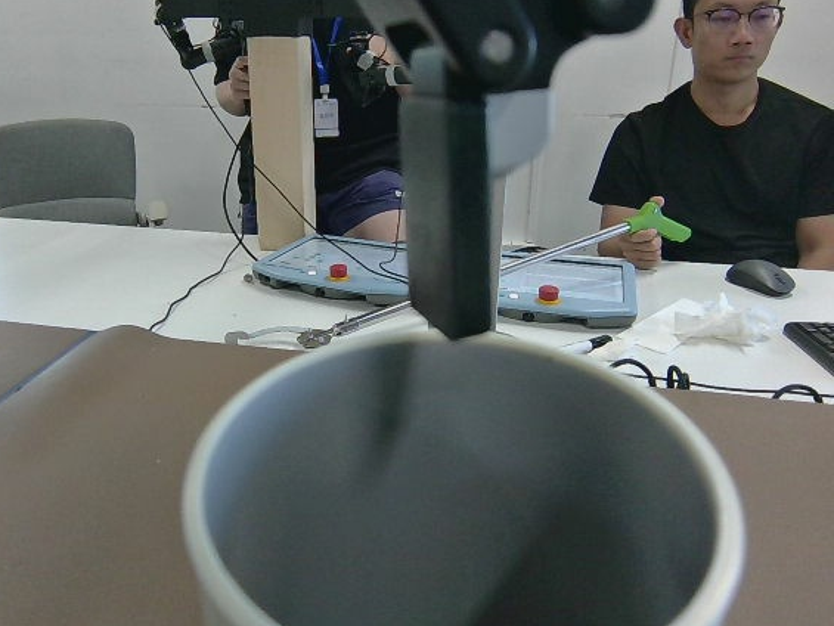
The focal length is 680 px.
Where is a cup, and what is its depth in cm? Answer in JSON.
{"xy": [490, 480], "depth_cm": 14.8}
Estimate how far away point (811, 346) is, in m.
0.91
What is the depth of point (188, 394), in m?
0.61
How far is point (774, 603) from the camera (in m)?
0.40
